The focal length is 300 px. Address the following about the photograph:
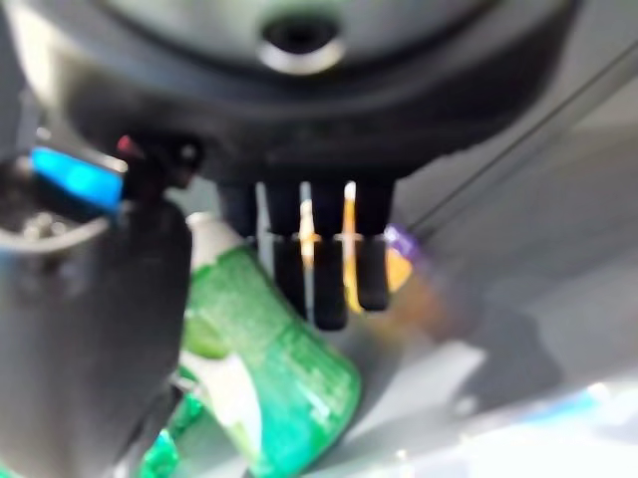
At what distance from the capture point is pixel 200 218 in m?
0.092

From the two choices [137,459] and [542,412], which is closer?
[542,412]

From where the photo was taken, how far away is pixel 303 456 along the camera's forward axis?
0.276 ft

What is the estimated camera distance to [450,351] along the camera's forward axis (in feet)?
0.263

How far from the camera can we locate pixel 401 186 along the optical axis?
28.4 centimetres

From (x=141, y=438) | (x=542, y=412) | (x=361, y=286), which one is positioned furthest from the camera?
(x=361, y=286)

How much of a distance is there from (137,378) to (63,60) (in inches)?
2.29

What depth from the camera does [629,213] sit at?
6.9 centimetres

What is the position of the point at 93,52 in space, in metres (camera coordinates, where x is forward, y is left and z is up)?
(0.045, 0.033, 0.029)

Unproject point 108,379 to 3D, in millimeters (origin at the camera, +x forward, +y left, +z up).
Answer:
(58, 40, -25)

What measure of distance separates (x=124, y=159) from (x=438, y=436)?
3.21 inches

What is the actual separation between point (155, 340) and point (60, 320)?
1.7cm

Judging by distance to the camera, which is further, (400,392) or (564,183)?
(564,183)

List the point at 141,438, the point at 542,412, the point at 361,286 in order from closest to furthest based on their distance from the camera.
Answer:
the point at 542,412 < the point at 141,438 < the point at 361,286

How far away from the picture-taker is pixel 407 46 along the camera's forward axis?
0.143 ft

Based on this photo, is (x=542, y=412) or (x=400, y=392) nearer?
(x=542, y=412)

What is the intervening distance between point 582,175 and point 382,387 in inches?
4.08

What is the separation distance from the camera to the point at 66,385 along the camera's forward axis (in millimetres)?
53

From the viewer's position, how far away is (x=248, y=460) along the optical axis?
87 millimetres

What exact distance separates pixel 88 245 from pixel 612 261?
9.7cm

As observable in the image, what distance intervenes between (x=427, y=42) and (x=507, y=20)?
1.2 cm

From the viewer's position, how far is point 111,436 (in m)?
0.063

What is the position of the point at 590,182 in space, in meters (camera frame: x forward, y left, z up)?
(0.097, -0.089, 0.022)
